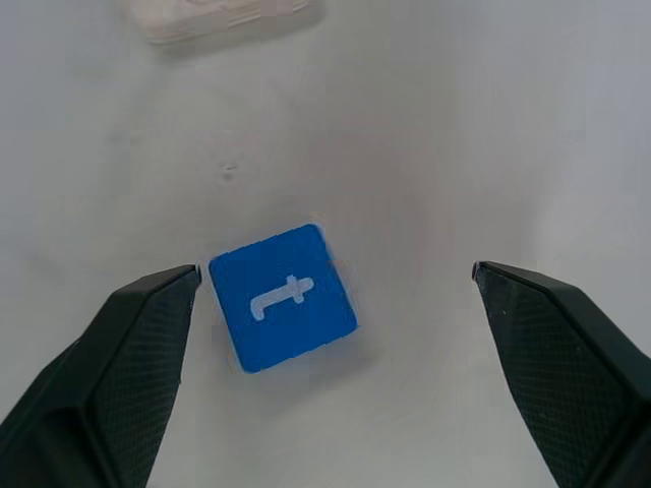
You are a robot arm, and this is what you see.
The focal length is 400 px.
Could you estimate how far the surface at [131, 385] is from the camera? Give it in centimeters. Roughly is fine. Use a full sentence.
The camera is separated from the surface at [131, 385] by 7 cm.
Camera distance of the surface at [226, 159]? Give it in centimeters. Roughly is fine. Use a full sentence.
Measured from the camera, the surface at [226, 159] is 14 cm away.
Please compute the straight-line distance between the surface at [588, 348] and the surface at [527, 377]. Give it in centimeters. Roughly is fine. Use a full sentence.
The real-world distance between the surface at [588, 348] and the surface at [527, 377] is approximately 2 cm.
What's the length of the vector from the surface at [526, 416] to the surface at [218, 278]? Give it in centimeters. Roughly is fine. Use a full sentence.
The direct distance between the surface at [526, 416] and the surface at [218, 278] works out to 8 cm.
What depth would a depth sensor at the camera report for the surface at [218, 278]? Give it in centimeters. Roughly is fine. Use a full sentence.
The distance from the camera to the surface at [218, 278] is 11 cm.
Which one is closer to the lens, the surface at [202, 286] or the surface at [526, 416], in this image? Use a full sentence.
The nearer to the camera, of the surface at [202, 286] and the surface at [526, 416], is the surface at [526, 416].
Under 20 cm from the camera, the surface at [527, 377]? Yes or no?
yes
what is distance of the surface at [588, 348] to the camera
Give it in centimeters. Roughly is fine. Use a full sentence.
From the lens, the surface at [588, 348] is about 6 cm away.
